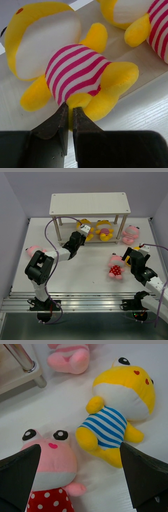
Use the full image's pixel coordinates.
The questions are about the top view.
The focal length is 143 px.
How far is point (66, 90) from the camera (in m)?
0.147
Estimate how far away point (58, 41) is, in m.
0.170
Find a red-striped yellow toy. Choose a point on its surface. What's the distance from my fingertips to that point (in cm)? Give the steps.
Where the fingertips would meet: pixel (71, 105), depth ≈ 14.9 cm
Red-striped yellow toy: pixel (72, 73), depth ≈ 14.9 cm
Ahead = object depth − fingertip depth = 14.9 − 14.9 = 0.0 cm
Right of the fingertips ≈ 0.1 cm
Down from the fingertips ≈ -3.3 cm
Straight-line distance = √(ahead² + right² + down²) = √(0.0² + 0.1² + (-3.3)²) = 3.3 cm
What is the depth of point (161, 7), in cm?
16.2
